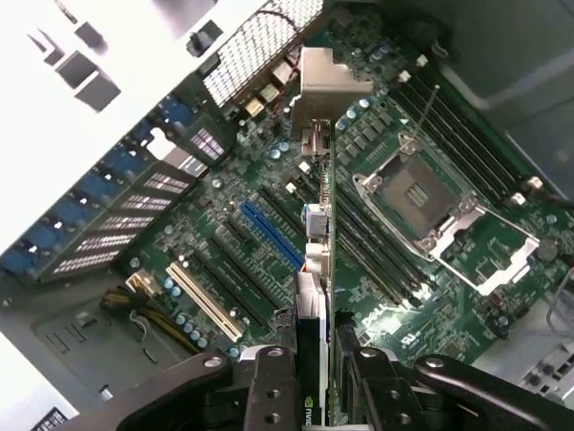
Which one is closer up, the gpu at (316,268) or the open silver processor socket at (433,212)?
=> The gpu.
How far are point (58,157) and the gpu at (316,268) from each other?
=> 13.5 cm.
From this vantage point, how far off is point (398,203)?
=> 33.0 cm.
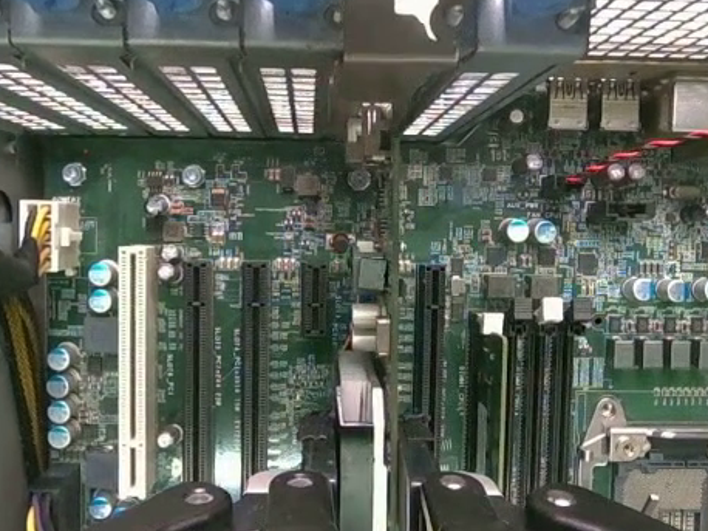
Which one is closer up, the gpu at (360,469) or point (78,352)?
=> The gpu at (360,469).
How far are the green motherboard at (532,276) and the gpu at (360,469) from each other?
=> 11.2 cm.
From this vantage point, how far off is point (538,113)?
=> 21.6 cm.
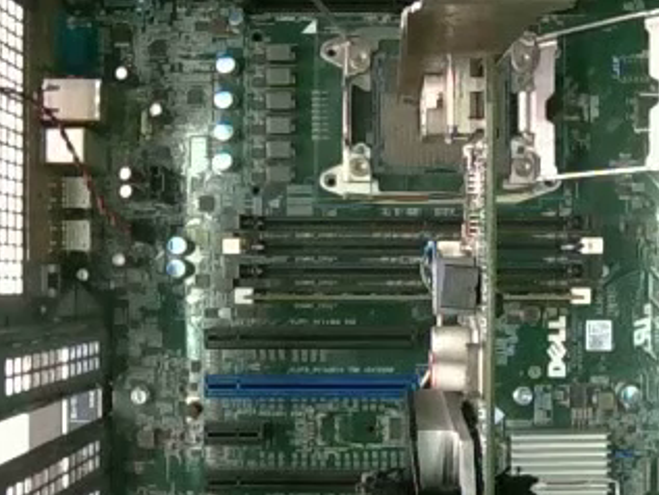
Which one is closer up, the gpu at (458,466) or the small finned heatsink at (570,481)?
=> The gpu.
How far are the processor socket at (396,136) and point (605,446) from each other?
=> 16.0 cm.
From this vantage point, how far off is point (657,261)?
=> 34.2 cm.
